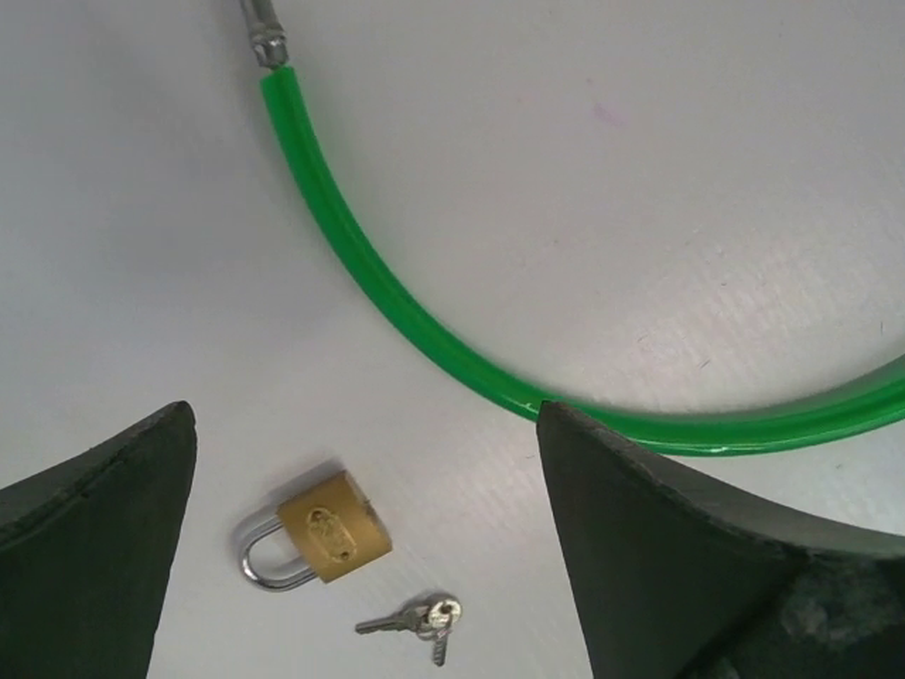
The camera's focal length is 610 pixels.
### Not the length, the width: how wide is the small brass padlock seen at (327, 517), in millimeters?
36 mm

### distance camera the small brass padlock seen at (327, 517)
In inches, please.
9 in

